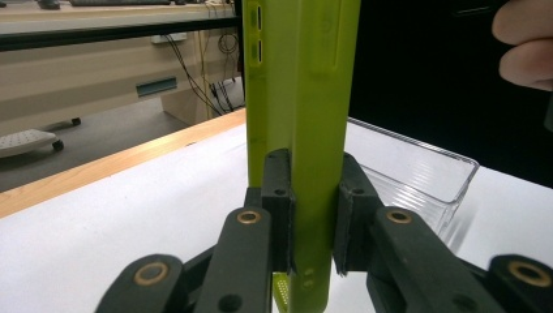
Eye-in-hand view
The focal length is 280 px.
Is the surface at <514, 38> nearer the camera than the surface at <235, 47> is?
Yes.

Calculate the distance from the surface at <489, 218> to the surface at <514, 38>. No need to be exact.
Approximately 27 cm.

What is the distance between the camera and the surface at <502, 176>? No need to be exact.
Approximately 41 cm.

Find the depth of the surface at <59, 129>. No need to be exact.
Approximately 185 cm.

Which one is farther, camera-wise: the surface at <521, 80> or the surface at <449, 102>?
The surface at <449, 102>.

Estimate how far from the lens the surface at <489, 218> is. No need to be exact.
Approximately 33 cm.

